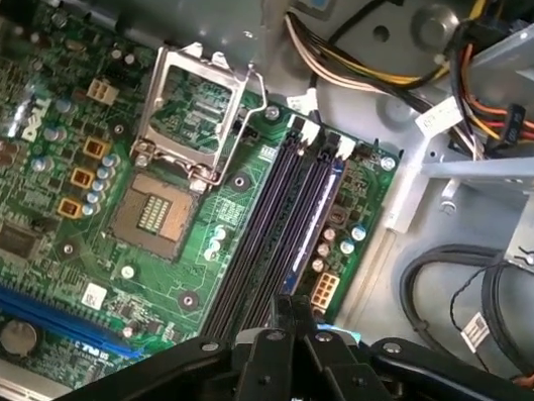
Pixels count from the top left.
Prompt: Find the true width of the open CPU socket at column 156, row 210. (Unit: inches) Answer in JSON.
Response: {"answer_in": 1.6}

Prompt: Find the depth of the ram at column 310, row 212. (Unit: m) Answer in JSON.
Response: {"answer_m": 0.223}

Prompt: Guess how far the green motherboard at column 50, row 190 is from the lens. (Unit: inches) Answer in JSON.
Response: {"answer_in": 8.9}

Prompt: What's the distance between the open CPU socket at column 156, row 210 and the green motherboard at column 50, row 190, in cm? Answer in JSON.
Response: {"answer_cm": 6.2}

